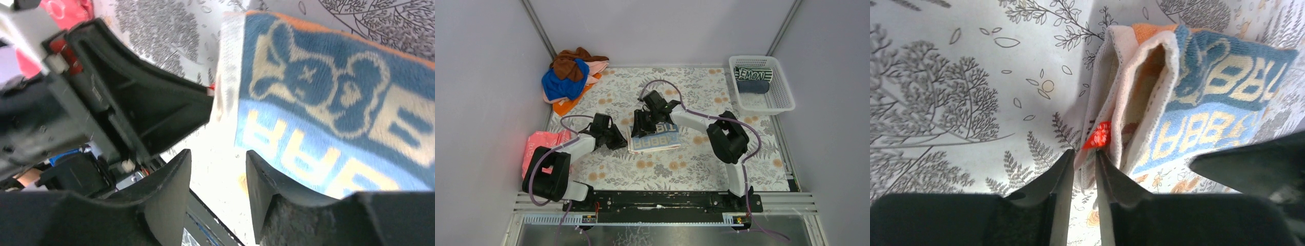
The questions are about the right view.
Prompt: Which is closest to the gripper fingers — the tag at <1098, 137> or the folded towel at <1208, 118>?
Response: Nearer: the tag

